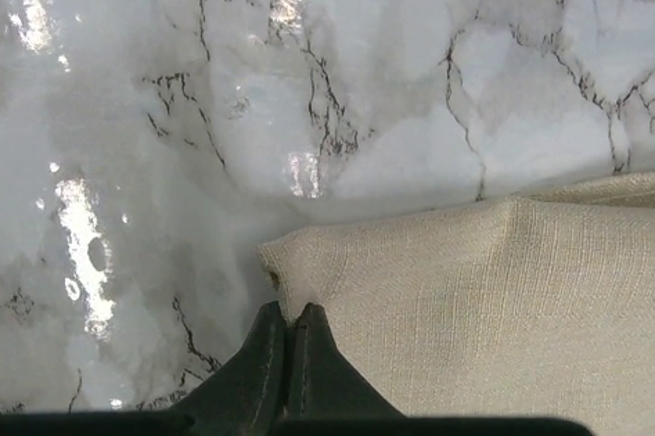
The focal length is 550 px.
| the plain beige-tan cloth napkin at [596, 305] approach-axis distance ahead of gripper (cm) | 1.7 |
| L/R of the plain beige-tan cloth napkin at [596, 305] w.r.t. gripper | right |
